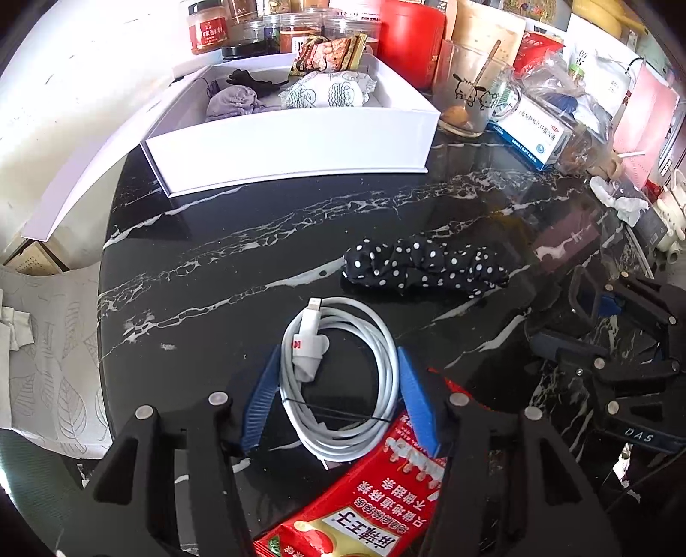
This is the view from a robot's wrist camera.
Is the distance from the camera to the spot at pixel [511, 334] smaller than the distance from the camera to the spot at pixel [510, 91]?
Yes.
Could you estimate how much farther the spot at pixel [320, 176] is from the camera than the spot at pixel [446, 241]?
27 millimeters.
Is the spot at pixel [354, 56] further away from the camera than the spot at pixel [226, 164]?
Yes.
Straight-line distance, the spot at pixel [320, 176] to the spot at pixel [226, 164]?
75 millimeters.
What distance separates the spot at pixel [378, 383] from the camera?
125 millimeters.
What is the distance between the spot at pixel [510, 91] and the spot at pixel [378, 383], measured point to point?
381 millimeters.
